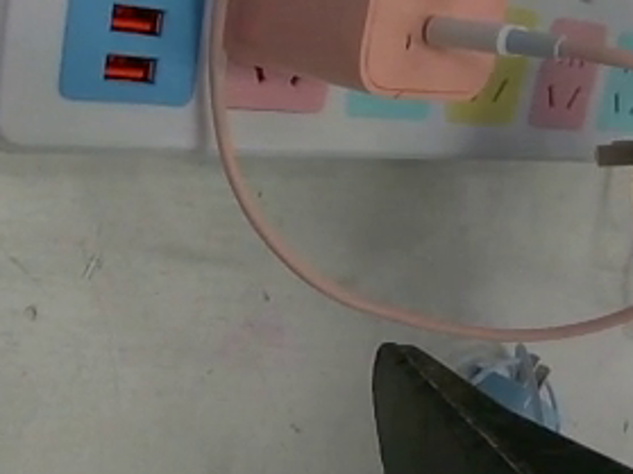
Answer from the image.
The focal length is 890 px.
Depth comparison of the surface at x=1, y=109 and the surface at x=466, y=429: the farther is the surface at x=1, y=109.
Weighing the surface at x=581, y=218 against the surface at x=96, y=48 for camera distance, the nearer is the surface at x=96, y=48.
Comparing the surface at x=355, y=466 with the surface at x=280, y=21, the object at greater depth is the surface at x=355, y=466.
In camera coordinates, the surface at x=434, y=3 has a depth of 17.8 cm.
